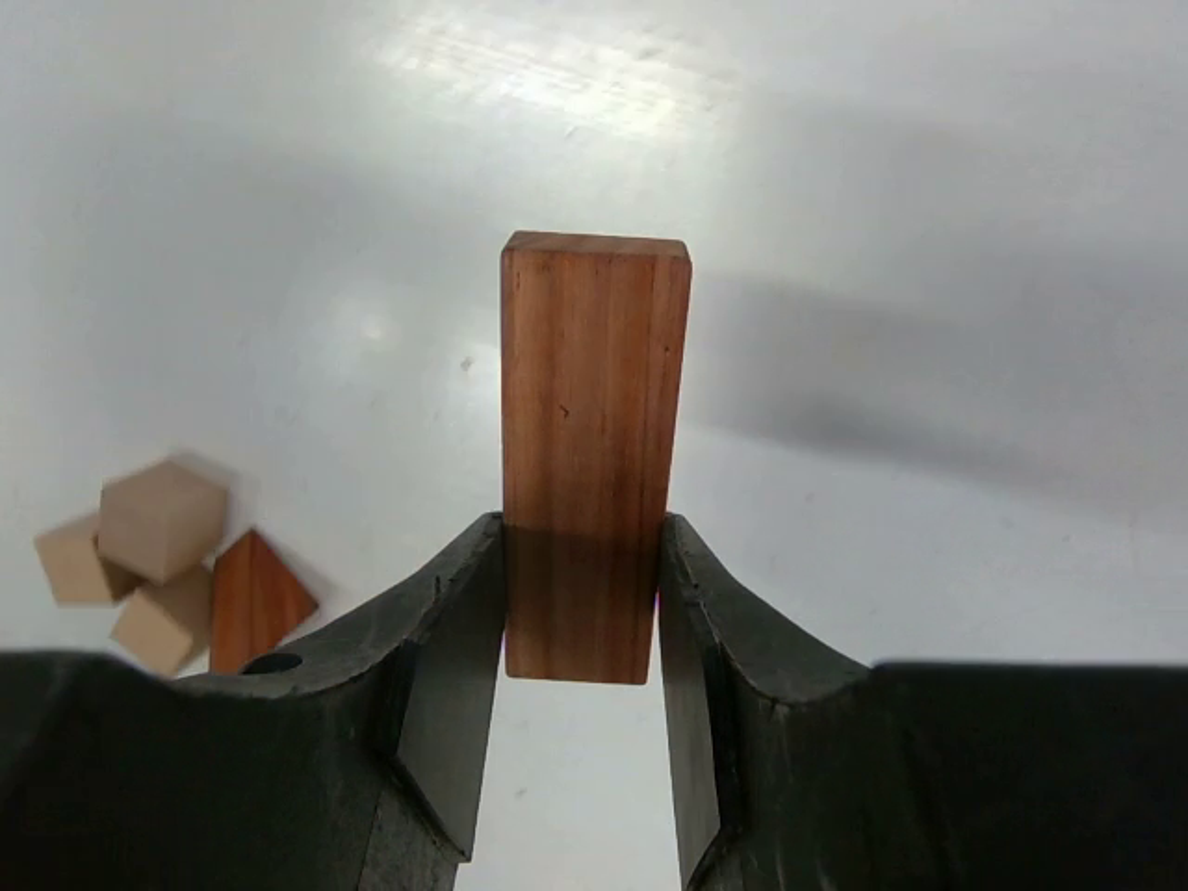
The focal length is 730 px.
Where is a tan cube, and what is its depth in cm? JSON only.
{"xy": [162, 515], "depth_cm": 26.4}
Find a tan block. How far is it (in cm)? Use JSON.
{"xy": [80, 576], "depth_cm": 28.0}
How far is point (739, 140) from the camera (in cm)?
20.6
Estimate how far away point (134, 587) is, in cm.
28.6
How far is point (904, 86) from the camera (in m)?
0.19
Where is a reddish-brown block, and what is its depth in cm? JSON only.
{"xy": [262, 602], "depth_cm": 27.5}
